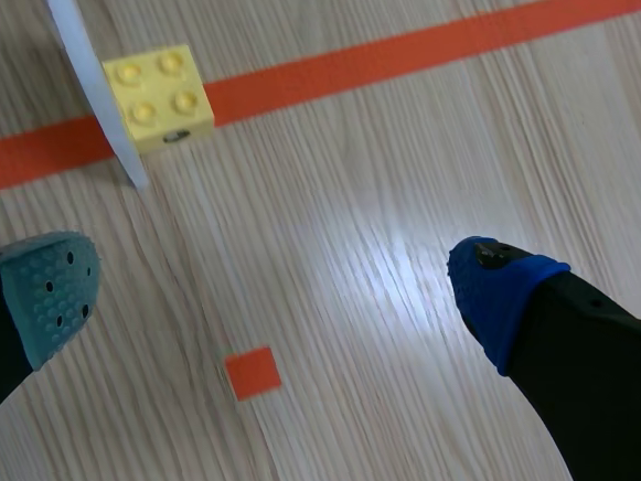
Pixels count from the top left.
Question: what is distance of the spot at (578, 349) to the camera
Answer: 7.4 cm.

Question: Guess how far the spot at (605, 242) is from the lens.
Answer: 23.2 cm.

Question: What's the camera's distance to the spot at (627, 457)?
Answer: 6.5 cm.

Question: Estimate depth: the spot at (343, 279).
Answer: 19.9 cm.

